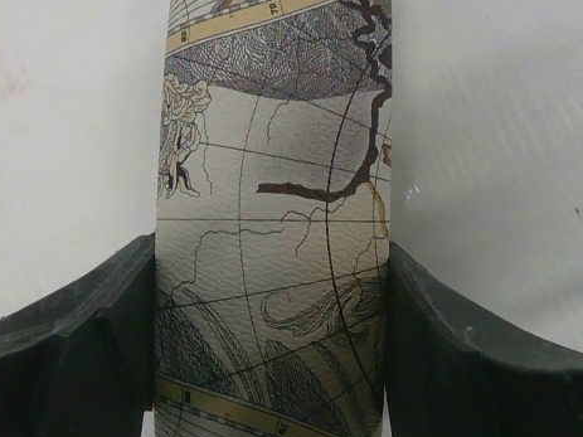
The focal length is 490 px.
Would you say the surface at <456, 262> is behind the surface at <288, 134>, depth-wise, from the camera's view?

yep

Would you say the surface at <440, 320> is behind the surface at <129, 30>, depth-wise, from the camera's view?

nope

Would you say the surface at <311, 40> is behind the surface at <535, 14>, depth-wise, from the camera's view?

nope

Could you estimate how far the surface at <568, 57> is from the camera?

14.2 centimeters

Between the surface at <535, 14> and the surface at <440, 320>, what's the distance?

10.8 centimeters

